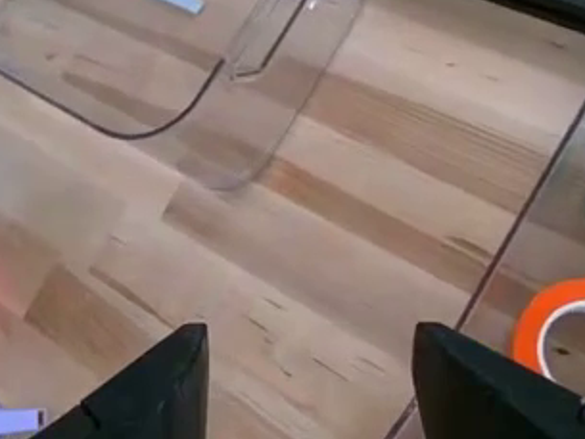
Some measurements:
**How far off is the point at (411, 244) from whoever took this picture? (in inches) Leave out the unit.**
12.2

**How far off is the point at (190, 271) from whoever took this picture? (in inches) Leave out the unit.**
13.1

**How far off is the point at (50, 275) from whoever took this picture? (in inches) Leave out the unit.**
13.9

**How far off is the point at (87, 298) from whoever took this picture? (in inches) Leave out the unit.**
13.5

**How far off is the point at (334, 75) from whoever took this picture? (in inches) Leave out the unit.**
13.5

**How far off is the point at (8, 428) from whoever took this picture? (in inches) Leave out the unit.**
12.2

